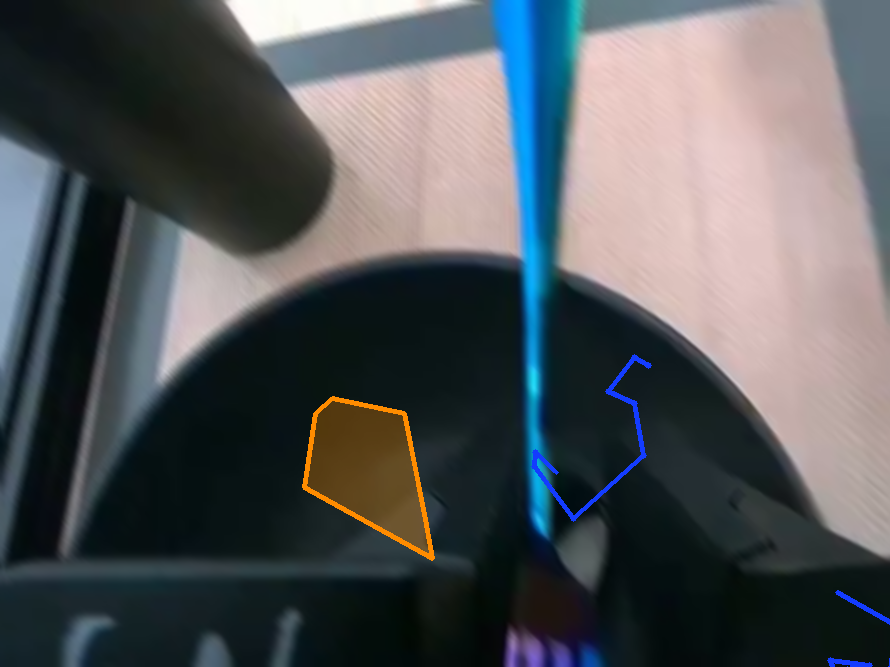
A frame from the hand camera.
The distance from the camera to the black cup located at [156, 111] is 15.3 cm.
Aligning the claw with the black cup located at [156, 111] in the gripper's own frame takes 10.2 cm left and 5.8 cm up.
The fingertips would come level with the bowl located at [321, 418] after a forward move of 3.4 cm.
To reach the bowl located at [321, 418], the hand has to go left.
